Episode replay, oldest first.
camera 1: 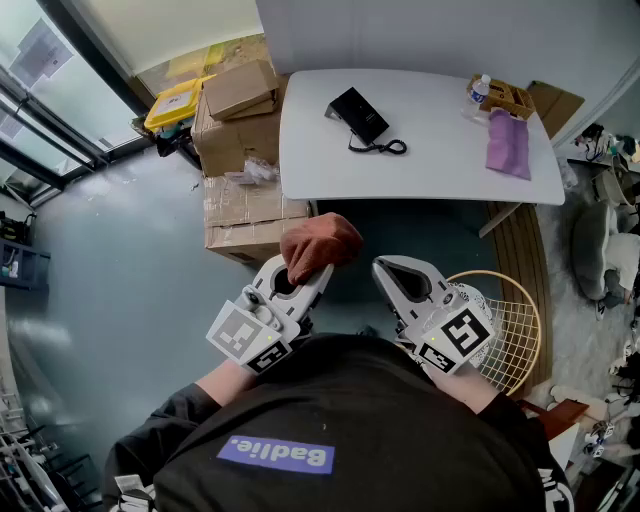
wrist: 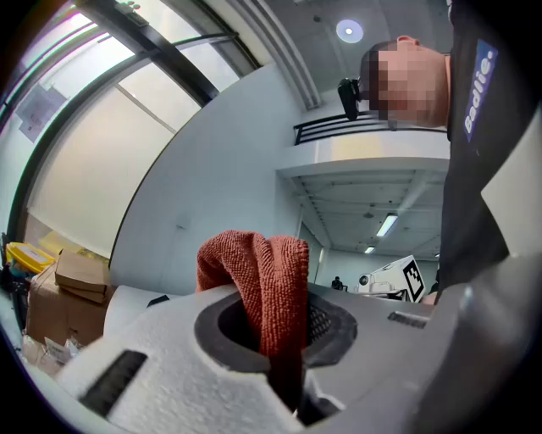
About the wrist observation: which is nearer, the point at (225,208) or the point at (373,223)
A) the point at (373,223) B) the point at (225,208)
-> B
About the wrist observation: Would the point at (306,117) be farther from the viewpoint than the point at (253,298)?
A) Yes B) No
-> A
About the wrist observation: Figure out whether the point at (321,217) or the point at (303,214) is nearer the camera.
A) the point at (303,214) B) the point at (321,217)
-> A
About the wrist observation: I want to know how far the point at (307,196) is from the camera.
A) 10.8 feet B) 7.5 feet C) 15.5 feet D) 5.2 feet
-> B
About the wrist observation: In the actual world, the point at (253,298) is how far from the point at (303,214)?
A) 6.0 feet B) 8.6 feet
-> B
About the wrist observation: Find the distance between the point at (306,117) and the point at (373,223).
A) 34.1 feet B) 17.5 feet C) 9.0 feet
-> C
